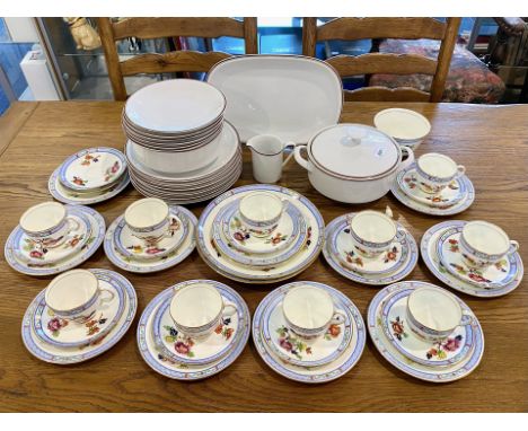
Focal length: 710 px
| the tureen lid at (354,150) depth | 1.43 meters. |
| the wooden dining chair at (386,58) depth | 1.78 meters. |
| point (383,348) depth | 1.22 meters. |
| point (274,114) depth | 1.64 meters. |
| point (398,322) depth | 1.25 meters. |
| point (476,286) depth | 1.30 meters. |
